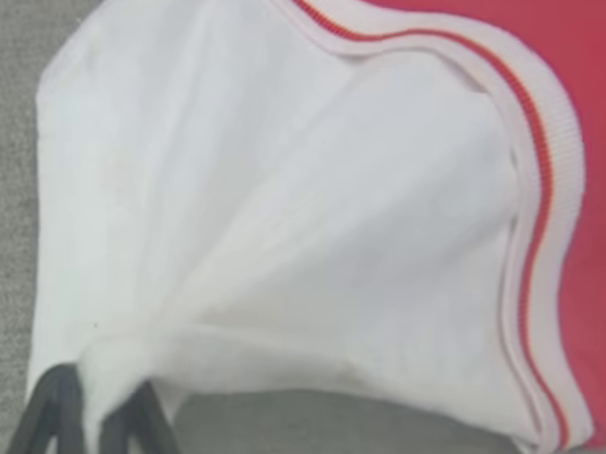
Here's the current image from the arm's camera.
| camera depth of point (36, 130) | 17.3cm. |
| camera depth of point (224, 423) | 14.9cm. |
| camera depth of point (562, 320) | 17.1cm. |
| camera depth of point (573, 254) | 17.2cm. |
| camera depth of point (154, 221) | 13.4cm. |
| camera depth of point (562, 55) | 18.0cm. |
